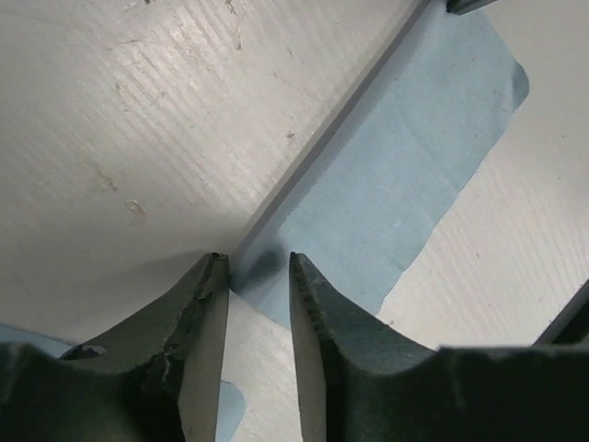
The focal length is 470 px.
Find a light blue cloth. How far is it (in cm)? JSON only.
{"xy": [368, 201], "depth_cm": 17.3}
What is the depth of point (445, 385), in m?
0.032
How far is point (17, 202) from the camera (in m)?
0.126
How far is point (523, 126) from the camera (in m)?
0.199
